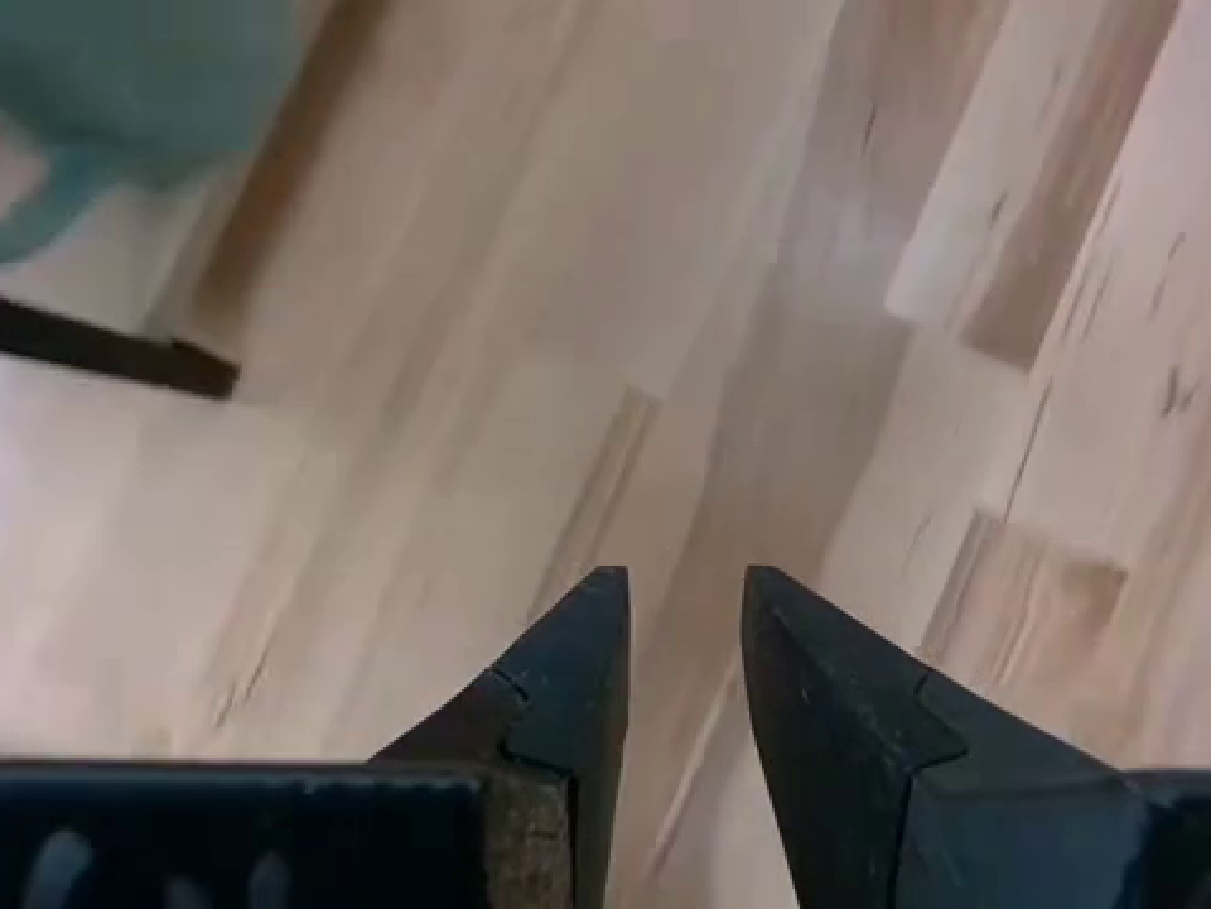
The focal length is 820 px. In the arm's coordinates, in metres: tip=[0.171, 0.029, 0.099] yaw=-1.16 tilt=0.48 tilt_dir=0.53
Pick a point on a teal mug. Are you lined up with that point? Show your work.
Teal mug: at (137, 84)
Going straight down, the gripper lands at: (684, 584)
Offset right in the image ≈ -0.104 m
Offset up in the image ≈ 0.095 m
Image right, in the arm's axes = (cos(yaw), sin(yaw)) = (cos(-1.16), sin(-1.16)) = (0.399, -0.917)
Image up, in the arm's axes = (-sin(yaw), cos(yaw)) = (0.917, 0.399)
Move = offset right × image right + offset up × image up = -0.104 × (0.399, -0.917) + 0.095 × (0.917, 0.399) = (0.046, 0.133) m
New position = tip + move = (0.171, 0.029) + (0.046, 0.133) = (0.217, 0.162) m
Length of the move = √(0.046² + 0.133²) = 0.141 m
Lined up (within 0.02 m)? 0.141 ≥ 0.02, so no
